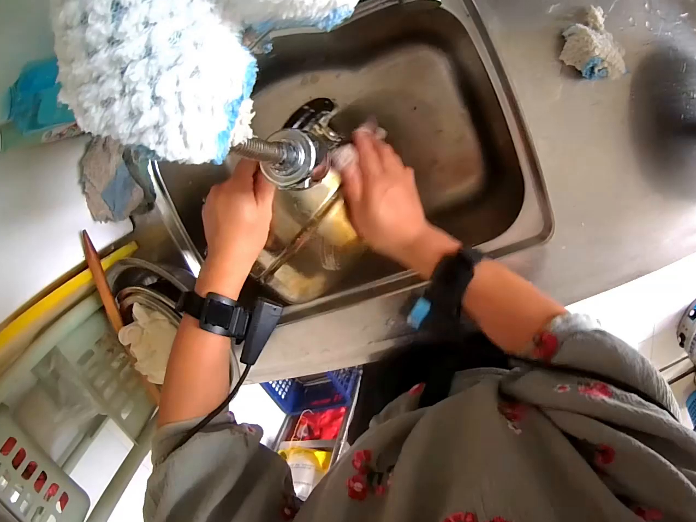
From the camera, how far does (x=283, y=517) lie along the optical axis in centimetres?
21.3

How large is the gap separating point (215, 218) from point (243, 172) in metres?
0.051

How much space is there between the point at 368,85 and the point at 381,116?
0.196 ft

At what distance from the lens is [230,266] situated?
0.299 metres

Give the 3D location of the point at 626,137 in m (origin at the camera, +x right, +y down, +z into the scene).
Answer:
(0.325, -0.150, 0.275)

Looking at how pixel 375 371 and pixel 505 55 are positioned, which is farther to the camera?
pixel 375 371

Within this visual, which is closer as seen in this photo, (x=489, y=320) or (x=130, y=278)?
(x=489, y=320)

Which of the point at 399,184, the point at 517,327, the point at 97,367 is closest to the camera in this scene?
the point at 517,327

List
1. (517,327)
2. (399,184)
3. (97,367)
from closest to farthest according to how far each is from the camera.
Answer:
(517,327), (399,184), (97,367)

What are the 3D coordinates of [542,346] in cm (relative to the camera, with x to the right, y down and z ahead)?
(16.2, 7.3, 24.2)

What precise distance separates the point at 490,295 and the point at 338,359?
0.935 ft

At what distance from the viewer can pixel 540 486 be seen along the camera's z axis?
0.139m

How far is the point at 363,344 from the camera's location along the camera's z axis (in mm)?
476

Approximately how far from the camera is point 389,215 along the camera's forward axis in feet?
1.076

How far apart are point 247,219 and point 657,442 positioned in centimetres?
35.9

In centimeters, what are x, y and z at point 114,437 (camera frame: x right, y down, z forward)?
(-61.3, 44.4, 61.5)

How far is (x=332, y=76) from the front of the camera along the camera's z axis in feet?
1.658

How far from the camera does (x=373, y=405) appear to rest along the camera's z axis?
0.411m

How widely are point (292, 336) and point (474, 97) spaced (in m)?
0.463

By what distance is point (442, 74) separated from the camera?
44.7 cm

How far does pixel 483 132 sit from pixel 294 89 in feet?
1.073

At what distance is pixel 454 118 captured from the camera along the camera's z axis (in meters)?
0.477

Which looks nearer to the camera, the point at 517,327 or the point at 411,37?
the point at 517,327
